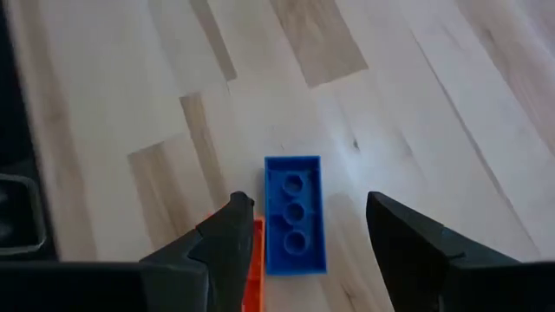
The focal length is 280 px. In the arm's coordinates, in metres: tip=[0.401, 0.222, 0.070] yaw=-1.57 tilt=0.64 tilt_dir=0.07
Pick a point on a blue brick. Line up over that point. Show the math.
Blue brick: pixel (294, 215)
Spot straight below the gripper: (304, 215)
Offset right in the image ≈ -0.005 m
Offset up in the image ≈ 0.001 m
Image right, in the arm's axes = (cos(yaw), sin(yaw)) = (cos(-1.57), sin(-1.57)) = (0.001, -1.000)
Image up, in the arm's axes = (-sin(yaw), cos(yaw)) = (1.000, 0.001)
Move = offset right * image right + offset up * image up = -0.005 * (0.001, -1.000) + 0.001 * (1.000, 0.001) = (0.001, 0.005) m
New position = tip + move = (0.401, 0.222) + (0.001, 0.005) = (0.402, 0.227) m
Length of the move = sqrt(0.001^2 + 0.005^2) = 0.005 m
Already lined up (within 0.02 m)? 0.005 < 0.02, so yes
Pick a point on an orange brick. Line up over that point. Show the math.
Orange brick: pixel (257, 261)
Spot straight below the gripper: (304, 215)
Offset right in the image ≈ -0.025 m
Offset up in the image ≈ -0.024 m
Image right, in the arm's axes = (cos(yaw), sin(yaw)) = (cos(-1.57), sin(-1.57)) = (0.001, -1.000)
Image up, in the arm's axes = (-sin(yaw), cos(yaw)) = (1.000, 0.001)
Move = offset right * image right + offset up * image up = -0.025 * (0.001, -1.000) + (-0.024) * (1.000, 0.001) = (-0.024, 0.025) m
New position = tip + move = (0.401, 0.222) + (-0.024, 0.025) = (0.377, 0.247) m
Length of the move = sqrt((-0.024)^2 + 0.025^2) = 0.035 m
Already lined up (within 0.02 m)? 0.035 >= 0.02, so no
